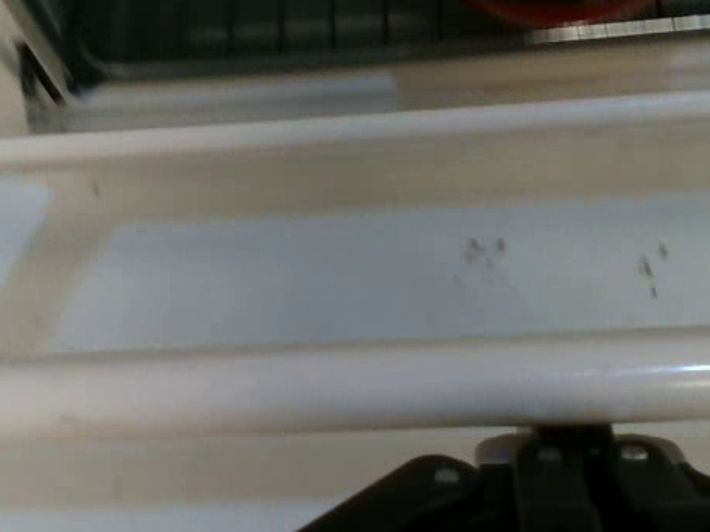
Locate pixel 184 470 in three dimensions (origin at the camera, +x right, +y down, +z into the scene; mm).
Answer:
(-69, 83, 385)

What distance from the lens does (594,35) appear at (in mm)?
384

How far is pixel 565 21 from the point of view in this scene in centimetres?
37.4

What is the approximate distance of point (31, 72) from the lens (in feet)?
1.35

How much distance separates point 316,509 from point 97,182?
0.625 ft

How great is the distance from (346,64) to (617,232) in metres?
0.14

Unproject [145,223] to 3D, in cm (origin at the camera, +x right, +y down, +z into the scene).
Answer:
(-9.7, -2.0, 44.0)

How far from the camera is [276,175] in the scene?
440mm

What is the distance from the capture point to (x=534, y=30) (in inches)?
15.27

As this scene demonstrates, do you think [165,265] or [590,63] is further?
[165,265]

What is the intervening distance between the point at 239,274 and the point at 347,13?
4.92 inches

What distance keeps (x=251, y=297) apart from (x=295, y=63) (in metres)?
0.10

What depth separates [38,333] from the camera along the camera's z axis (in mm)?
423

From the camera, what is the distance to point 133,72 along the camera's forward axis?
1.379ft

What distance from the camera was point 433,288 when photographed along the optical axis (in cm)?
40.3

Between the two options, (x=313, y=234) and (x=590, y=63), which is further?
(x=313, y=234)

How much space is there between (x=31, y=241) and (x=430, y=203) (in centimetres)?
18.6

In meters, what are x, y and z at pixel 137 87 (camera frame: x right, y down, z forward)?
(-0.095, -0.078, 0.416)

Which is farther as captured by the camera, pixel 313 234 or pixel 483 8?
pixel 313 234

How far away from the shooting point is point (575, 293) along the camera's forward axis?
15.44 inches

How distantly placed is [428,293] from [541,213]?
61mm
